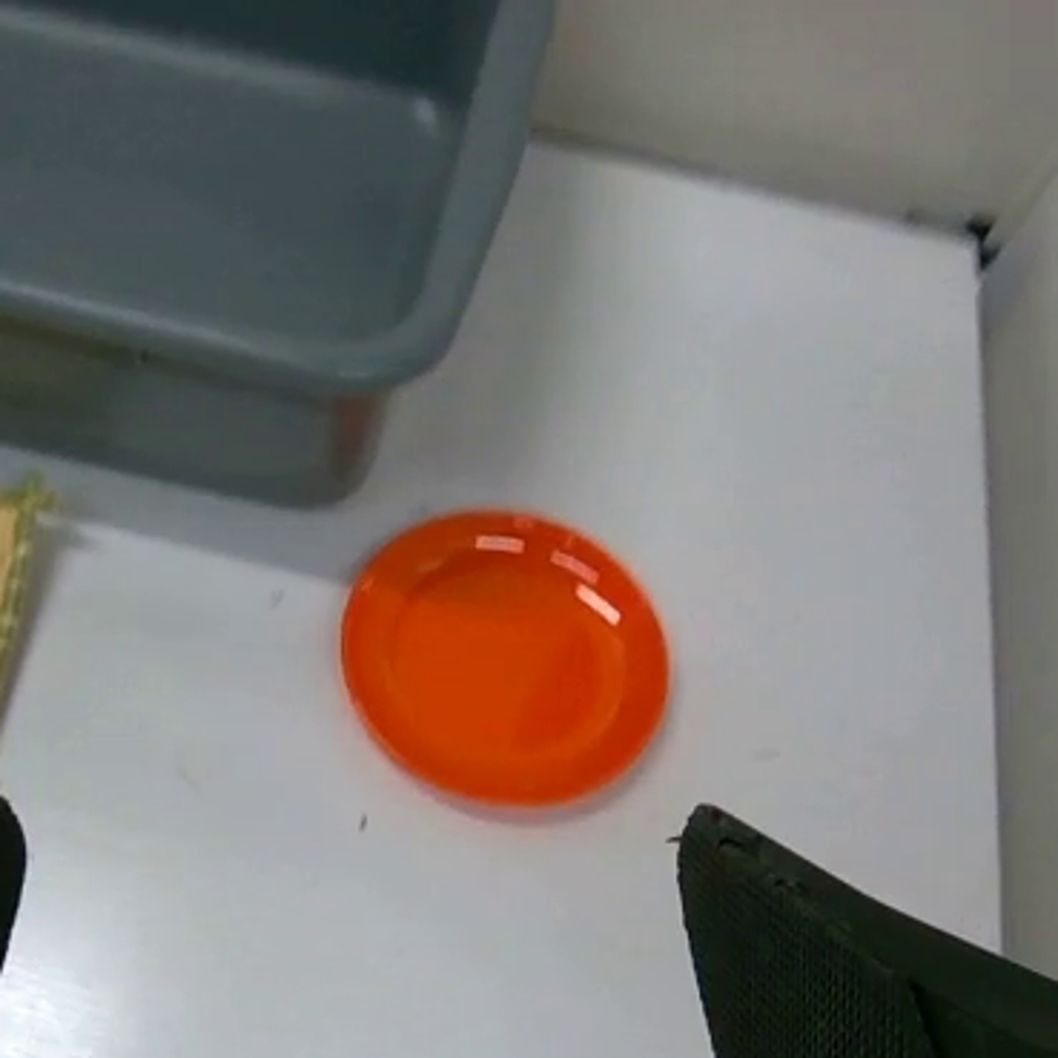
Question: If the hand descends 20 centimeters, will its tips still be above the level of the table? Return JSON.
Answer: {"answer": true}

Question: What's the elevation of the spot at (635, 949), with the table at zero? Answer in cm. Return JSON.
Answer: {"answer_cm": 0}

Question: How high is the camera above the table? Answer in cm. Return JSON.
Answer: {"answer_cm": 47}

